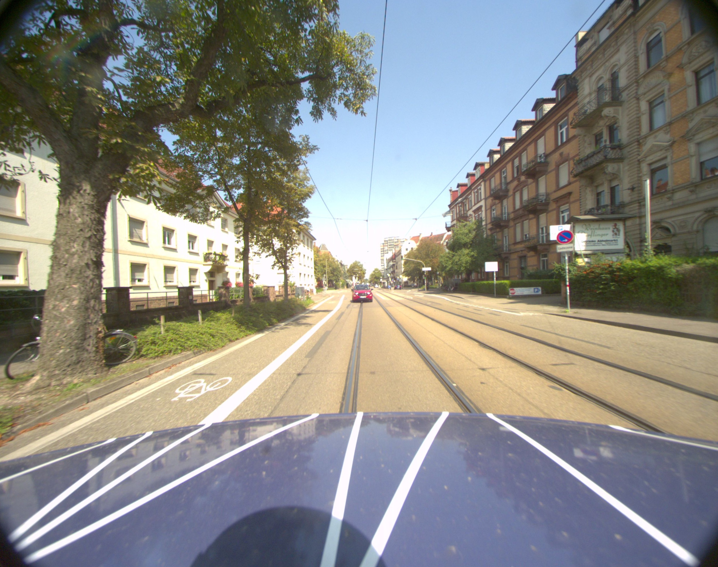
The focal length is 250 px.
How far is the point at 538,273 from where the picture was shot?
2287 centimetres

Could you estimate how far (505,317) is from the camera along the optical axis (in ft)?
38.2

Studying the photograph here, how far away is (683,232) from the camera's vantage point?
522 inches

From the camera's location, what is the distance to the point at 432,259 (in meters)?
65.1

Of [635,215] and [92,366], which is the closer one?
[92,366]

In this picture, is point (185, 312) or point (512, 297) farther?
point (512, 297)

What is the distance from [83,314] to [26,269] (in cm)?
1239

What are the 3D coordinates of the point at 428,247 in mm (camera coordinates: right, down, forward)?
(17585, -10053, 64827)

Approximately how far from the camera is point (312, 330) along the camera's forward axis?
9519mm

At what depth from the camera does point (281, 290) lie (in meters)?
28.4

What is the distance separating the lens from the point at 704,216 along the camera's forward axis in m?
12.3

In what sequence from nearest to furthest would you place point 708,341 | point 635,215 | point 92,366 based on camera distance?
point 92,366 < point 708,341 < point 635,215

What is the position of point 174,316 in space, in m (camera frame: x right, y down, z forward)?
(-8.89, 1.43, 12.09)

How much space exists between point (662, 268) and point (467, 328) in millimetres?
7352

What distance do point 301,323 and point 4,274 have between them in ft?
41.7

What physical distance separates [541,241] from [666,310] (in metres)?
17.2

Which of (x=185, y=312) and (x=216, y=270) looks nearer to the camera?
(x=185, y=312)

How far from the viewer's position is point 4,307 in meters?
6.79

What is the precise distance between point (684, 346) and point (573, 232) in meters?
8.59

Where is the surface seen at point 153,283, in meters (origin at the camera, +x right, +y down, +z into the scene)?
(-14.88, -0.24, 18.16)

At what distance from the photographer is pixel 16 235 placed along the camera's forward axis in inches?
435

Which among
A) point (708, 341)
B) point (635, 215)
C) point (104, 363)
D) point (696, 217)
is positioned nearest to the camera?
point (104, 363)

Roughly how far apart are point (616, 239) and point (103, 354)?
20564 millimetres
